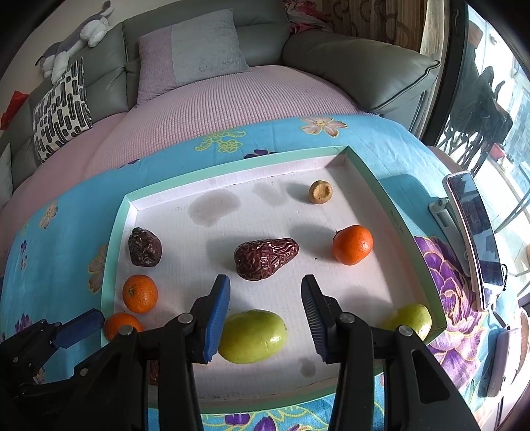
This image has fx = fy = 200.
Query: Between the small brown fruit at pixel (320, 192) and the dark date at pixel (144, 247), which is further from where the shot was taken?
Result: small brown fruit
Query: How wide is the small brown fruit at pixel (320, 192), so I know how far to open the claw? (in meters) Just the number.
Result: 0.026
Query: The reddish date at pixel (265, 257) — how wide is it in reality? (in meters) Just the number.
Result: 0.030
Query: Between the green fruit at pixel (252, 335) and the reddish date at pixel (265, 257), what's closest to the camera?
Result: green fruit
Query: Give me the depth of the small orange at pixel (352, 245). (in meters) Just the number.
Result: 0.153
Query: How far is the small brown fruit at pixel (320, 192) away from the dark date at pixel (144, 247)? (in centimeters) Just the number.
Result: 18.2
